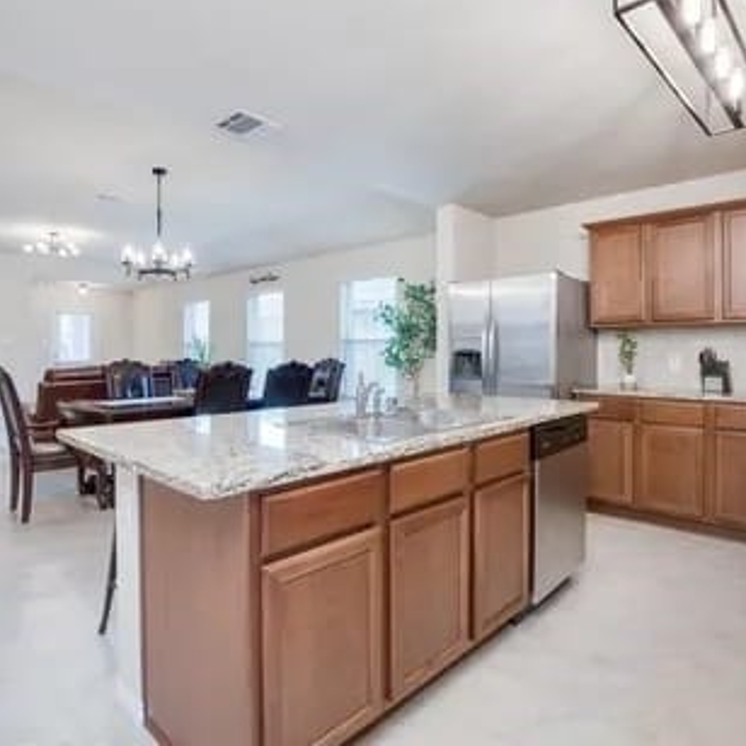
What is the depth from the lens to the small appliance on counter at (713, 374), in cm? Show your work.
Edge pixels: (711, 347), (716, 393)
Physical size parallel to the image plane ~ 31.8 cm
Apparent size = sqrt((716 - 711)**2 + (393 - 347)**2) = 46 px
Focal length ~ 580 px
Distance = focal length * physical size / apparent size = 580 * 31.8 / 46 = 401.0 cm
